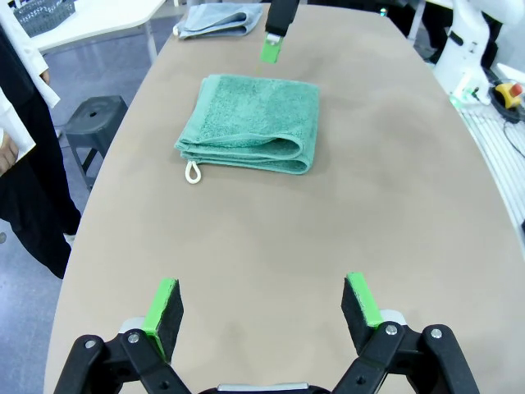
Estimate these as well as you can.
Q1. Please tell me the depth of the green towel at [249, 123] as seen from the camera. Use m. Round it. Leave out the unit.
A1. 0.39

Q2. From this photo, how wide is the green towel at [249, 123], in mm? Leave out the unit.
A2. 174

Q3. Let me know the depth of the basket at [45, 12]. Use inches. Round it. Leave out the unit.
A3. 29

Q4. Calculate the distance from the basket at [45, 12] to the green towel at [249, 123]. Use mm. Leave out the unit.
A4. 1081

